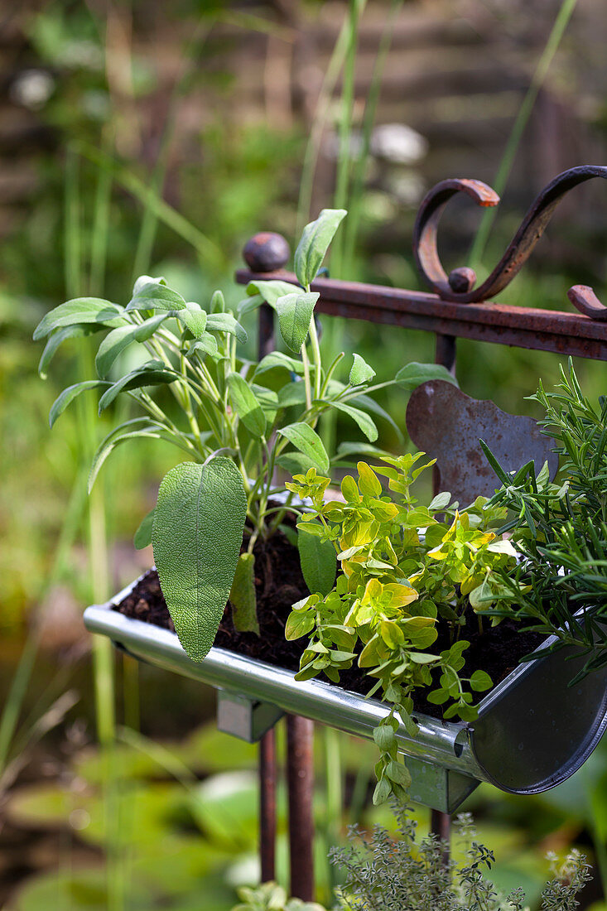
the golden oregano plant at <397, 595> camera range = 605 mm
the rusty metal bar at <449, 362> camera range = 819 mm
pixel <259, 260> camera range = 907 mm
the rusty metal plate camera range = 734 mm
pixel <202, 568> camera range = 636 mm
